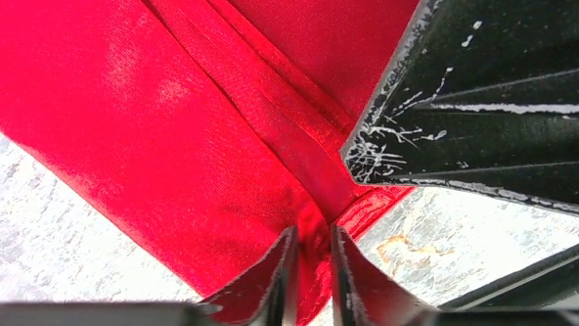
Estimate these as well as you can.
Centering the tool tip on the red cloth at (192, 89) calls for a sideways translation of 0.05 m left.
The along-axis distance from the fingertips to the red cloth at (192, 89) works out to 0.04 m.
